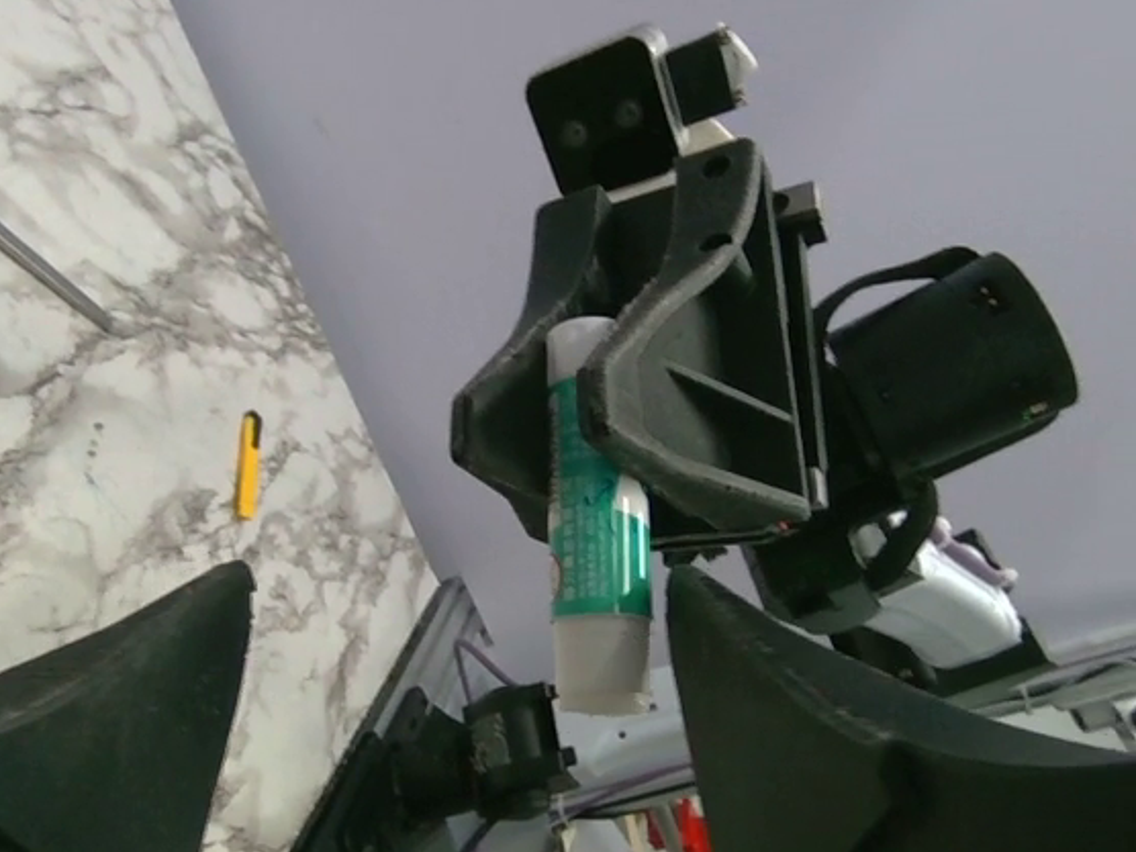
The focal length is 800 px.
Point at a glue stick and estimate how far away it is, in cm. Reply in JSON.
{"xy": [601, 609], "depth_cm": 13.9}
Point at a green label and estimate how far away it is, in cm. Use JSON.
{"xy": [597, 538], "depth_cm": 14.3}
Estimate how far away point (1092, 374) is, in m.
0.723
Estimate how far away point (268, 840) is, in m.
0.470
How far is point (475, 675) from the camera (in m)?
0.860
